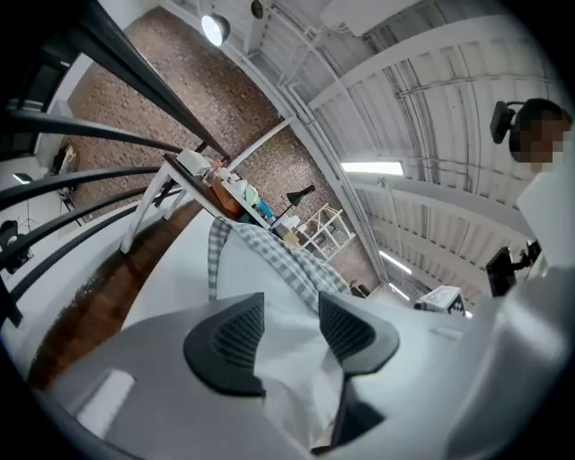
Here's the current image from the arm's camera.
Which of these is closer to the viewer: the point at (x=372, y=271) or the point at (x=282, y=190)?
the point at (x=282, y=190)

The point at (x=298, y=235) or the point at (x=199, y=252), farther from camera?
the point at (x=298, y=235)

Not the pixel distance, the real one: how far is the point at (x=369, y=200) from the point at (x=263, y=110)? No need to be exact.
~338 cm

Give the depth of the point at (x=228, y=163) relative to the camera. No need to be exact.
~242 cm

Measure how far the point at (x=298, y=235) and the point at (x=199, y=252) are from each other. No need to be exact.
~320 cm

